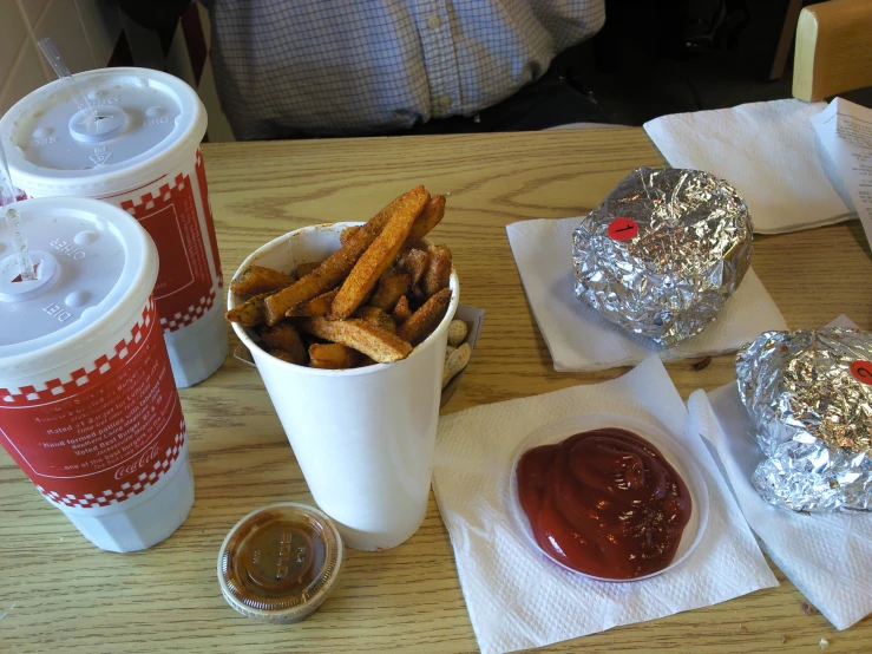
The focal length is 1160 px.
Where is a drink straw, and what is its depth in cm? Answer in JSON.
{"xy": [69, 82], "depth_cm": 60.7}
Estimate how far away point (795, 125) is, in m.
0.858
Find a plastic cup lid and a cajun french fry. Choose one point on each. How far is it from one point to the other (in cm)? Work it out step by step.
Plastic cup lid: at (280, 562), depth ≈ 57.0 cm
Cajun french fry: at (333, 265), depth ≈ 54.6 cm
Offset across the image ≈ 14.8 cm
Depth offset = 57.0 - 54.6 = 2.4 cm
Straight-line distance = √(offset across the image² + depth offset²) = √(14.8² + 2.4²) = 15.0 cm
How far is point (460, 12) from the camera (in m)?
0.962
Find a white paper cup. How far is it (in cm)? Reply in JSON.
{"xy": [358, 417], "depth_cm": 51.4}
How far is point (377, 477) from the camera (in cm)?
55.1
